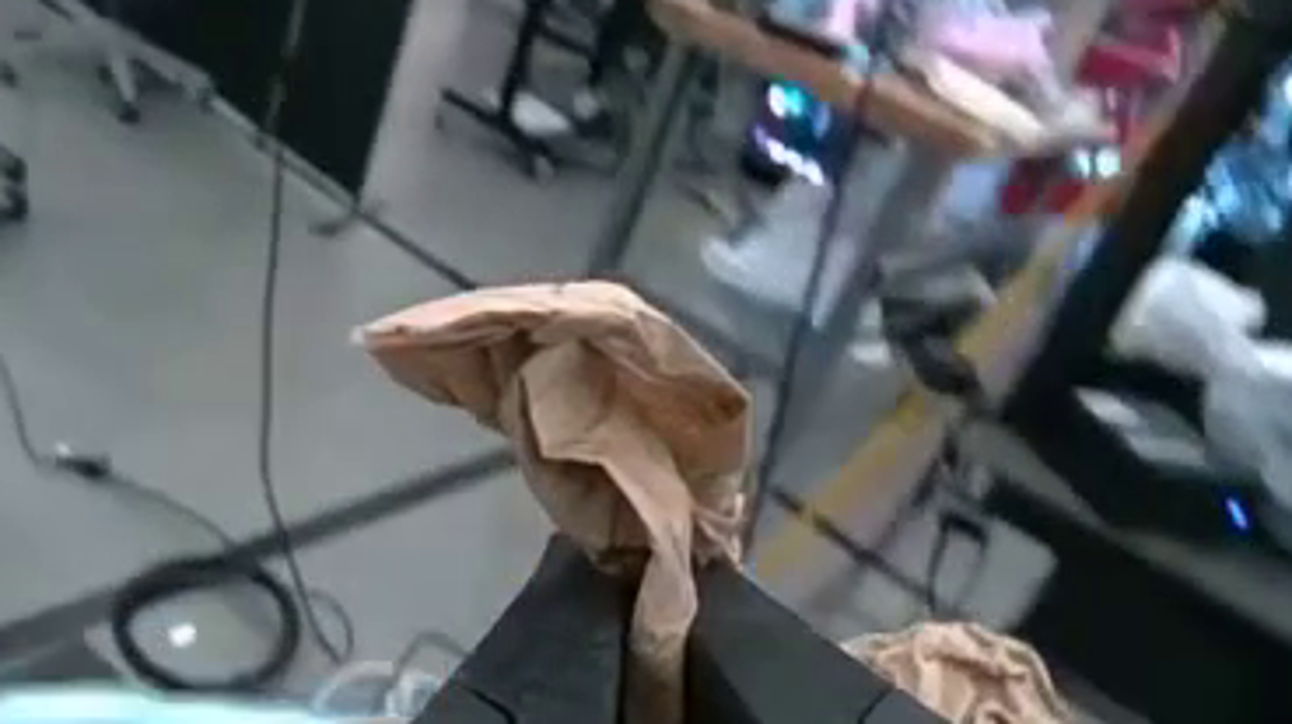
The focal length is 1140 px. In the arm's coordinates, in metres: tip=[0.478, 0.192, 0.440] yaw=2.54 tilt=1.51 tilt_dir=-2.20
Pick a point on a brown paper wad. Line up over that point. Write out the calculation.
Brown paper wad: at (586, 414)
Where the gripper would land: (646, 604)
Error right in the picture ≈ -0.012 m
Error up in the picture ≈ 0.002 m
Picture right, in the arm's axes = (cos(yaw), sin(yaw)) = (cos(2.54), sin(2.54)) = (-0.824, 0.566)
Picture up, in the arm's axes = (-sin(yaw), cos(yaw)) = (-0.566, -0.824)
Move = error right × picture right + error up × picture up = -0.012 × (-0.824, 0.566) + 0.002 × (-0.566, -0.824) = (0.009, -0.008) m
Goal = tip + move = (0.478, 0.192) + (0.009, -0.008) = (0.487, 0.184) m
Length of the move = √(0.009² + (-0.008)²) = 0.012 m
Lined up before moving (within 0.02 m)? 0.012 < 0.02, so yes
